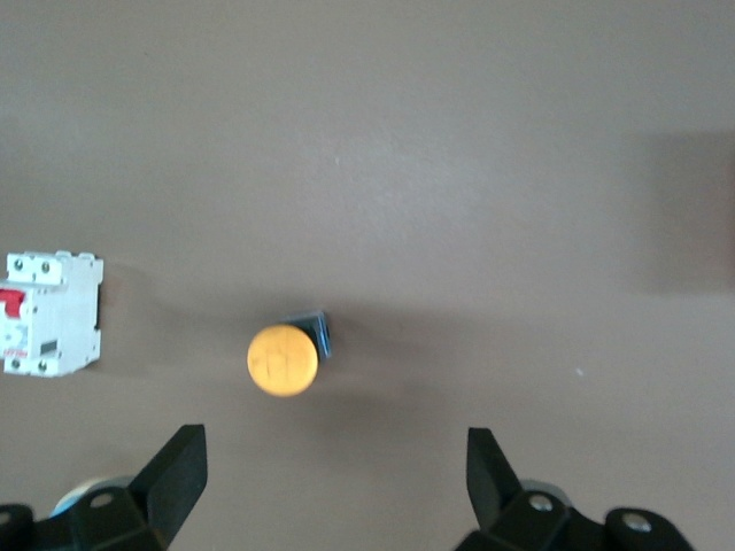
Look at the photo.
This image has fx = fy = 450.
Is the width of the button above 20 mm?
Yes.
